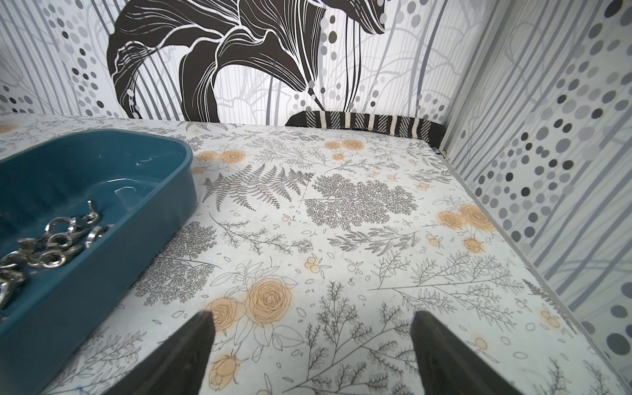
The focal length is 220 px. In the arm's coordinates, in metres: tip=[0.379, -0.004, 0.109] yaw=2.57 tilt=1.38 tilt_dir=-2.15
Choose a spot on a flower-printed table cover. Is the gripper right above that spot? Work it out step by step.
Flower-printed table cover: pixel (341, 239)
Where the gripper would land: (304, 393)
Gap right in the image ≈ 0.036 m
Gap up in the image ≈ 0.128 m
Image right, in the arm's axes = (cos(yaw), sin(yaw)) = (cos(2.57), sin(2.57)) = (-0.841, 0.541)
Image up, in the arm's axes = (-sin(yaw), cos(yaw)) = (-0.541, -0.841)
Move = gap right × image right + gap up × image up = 0.036 × (-0.841, 0.541) + 0.128 × (-0.541, -0.841) = (-0.100, -0.088) m
New position = tip + move = (0.379, -0.004) + (-0.100, -0.088) = (0.279, -0.092) m
Length of the move = √((-0.100)² + (-0.088)²) = 0.133 m
Lined up (within 0.02 m)? 0.133 ≥ 0.02, so no
